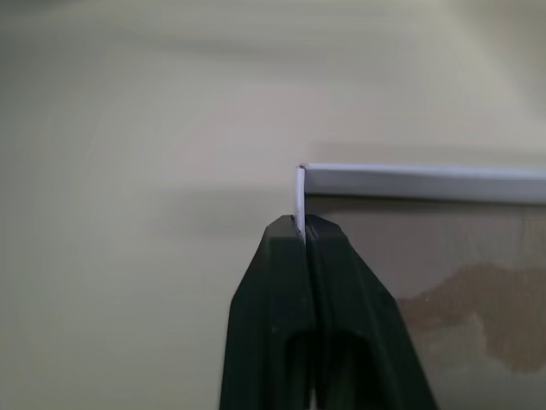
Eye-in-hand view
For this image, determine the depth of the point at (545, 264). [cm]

Around 10.9 centimetres

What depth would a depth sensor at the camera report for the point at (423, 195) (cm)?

Around 11.0 centimetres

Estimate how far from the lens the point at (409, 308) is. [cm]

Around 10.0 centimetres

